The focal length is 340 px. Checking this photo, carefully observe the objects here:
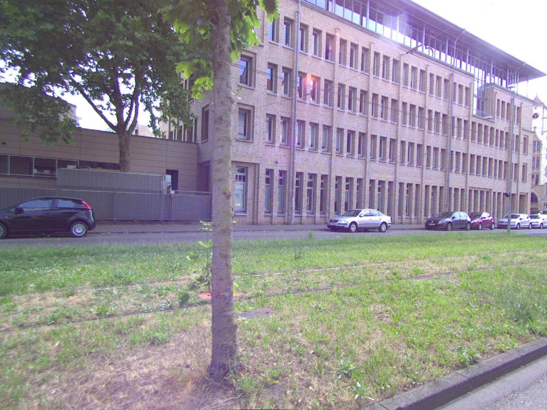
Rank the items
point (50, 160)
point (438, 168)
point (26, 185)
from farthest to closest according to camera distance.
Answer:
point (438, 168) > point (50, 160) > point (26, 185)

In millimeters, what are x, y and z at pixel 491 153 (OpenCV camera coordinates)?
(24422, -5559, 38643)

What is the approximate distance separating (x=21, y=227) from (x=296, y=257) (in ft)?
32.7

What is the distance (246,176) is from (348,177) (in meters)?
9.38

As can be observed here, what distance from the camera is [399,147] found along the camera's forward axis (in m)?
30.6

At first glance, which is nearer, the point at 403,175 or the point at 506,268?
the point at 506,268

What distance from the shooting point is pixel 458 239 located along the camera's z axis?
15.2 metres

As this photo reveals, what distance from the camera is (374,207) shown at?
28.4 meters

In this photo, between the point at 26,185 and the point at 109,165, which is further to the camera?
the point at 109,165

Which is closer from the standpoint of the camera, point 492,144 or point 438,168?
point 438,168

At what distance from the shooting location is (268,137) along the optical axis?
2318 centimetres

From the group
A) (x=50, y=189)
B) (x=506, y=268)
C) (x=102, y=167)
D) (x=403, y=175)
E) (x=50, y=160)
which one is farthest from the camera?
(x=403, y=175)

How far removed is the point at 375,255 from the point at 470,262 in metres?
2.41

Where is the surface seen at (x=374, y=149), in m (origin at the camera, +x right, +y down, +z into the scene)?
(8.34, -4.44, 28.23)

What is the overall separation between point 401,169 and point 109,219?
944 inches

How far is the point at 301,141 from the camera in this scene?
79.5 ft

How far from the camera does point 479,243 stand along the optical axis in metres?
13.9

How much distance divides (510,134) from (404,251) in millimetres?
40493

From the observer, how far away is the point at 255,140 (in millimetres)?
21835

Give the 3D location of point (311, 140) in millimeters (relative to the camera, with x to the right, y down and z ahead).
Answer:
(2805, -4594, 25021)

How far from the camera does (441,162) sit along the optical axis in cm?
3379

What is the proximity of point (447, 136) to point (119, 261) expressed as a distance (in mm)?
34308

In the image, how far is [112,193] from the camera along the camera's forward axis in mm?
17375
